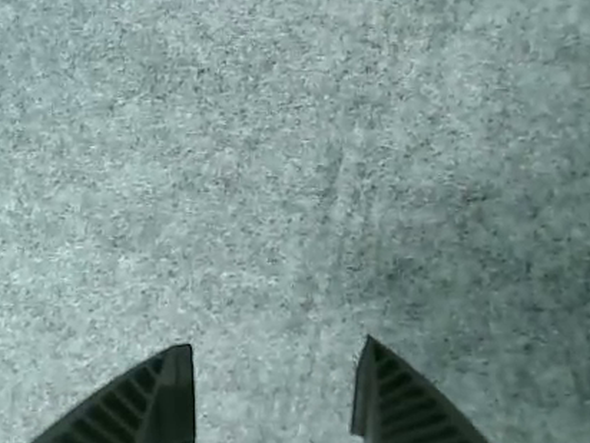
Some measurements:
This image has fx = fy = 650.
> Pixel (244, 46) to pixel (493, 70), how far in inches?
About 3.0 inches
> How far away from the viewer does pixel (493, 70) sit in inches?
About 8.0 inches
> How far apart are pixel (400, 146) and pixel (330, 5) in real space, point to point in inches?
About 2.0 inches
